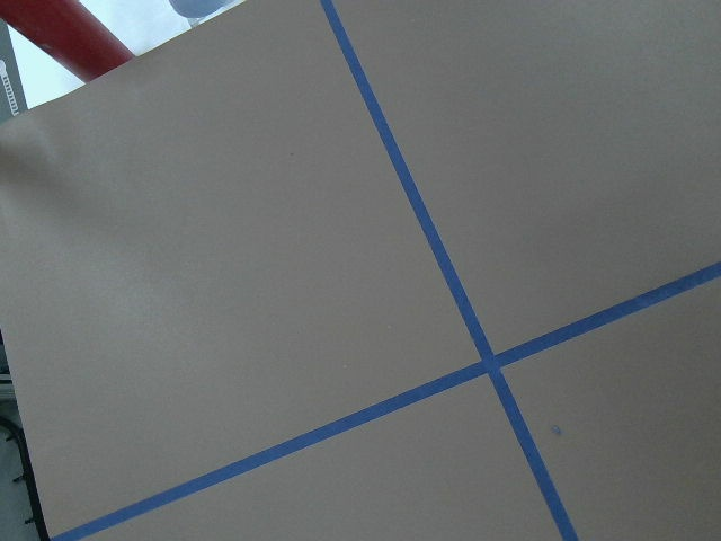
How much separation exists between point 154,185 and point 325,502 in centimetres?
31.3

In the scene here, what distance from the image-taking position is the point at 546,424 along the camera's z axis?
382 millimetres

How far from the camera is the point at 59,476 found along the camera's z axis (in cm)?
44.3

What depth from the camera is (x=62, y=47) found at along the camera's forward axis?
513 mm

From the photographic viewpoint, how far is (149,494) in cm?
42.7

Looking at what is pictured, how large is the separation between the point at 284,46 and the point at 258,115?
2.76 inches

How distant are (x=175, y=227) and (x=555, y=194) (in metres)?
0.325

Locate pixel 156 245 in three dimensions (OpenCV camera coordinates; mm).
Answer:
(-183, -25, 469)

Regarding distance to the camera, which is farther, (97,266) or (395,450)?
(97,266)

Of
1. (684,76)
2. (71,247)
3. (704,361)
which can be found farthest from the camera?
(71,247)

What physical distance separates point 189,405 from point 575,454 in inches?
11.88

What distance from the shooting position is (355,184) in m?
0.445

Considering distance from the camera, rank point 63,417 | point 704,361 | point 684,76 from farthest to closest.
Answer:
point 63,417 > point 684,76 > point 704,361

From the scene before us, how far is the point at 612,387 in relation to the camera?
0.379 m

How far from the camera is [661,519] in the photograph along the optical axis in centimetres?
35.8

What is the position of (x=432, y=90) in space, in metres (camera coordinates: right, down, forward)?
(0.061, -0.156, 0.448)

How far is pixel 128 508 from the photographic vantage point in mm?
427

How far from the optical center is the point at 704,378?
369 mm

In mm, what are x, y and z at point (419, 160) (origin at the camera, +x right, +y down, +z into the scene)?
(49, -94, 438)

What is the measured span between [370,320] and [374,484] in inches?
4.87

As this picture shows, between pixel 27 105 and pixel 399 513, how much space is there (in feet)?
1.876

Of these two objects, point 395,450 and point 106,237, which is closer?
point 395,450
